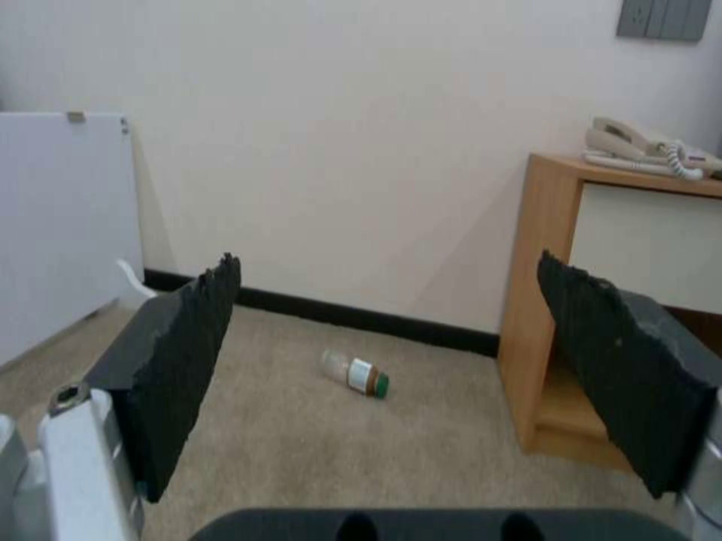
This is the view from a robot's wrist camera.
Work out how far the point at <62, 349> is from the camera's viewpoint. 863 mm
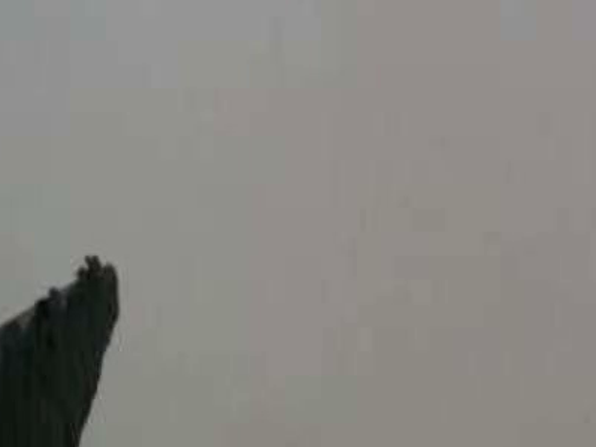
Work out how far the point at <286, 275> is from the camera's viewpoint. 462 mm
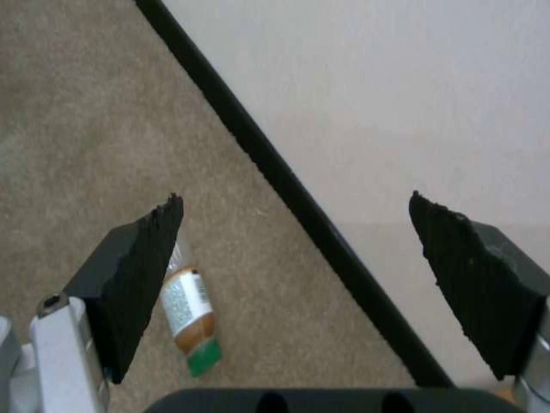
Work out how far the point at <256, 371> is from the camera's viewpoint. 364 mm
